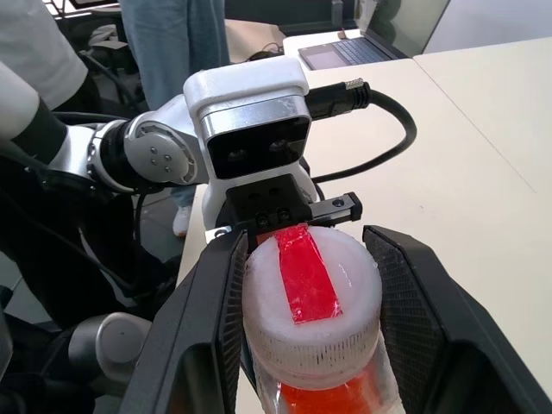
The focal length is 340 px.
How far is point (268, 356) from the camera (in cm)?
8.2
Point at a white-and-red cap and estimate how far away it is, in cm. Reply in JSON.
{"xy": [297, 310], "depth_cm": 8.0}
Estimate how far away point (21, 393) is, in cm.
28.5
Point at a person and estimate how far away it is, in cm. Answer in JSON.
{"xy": [172, 52], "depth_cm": 102.0}
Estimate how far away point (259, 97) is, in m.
0.12
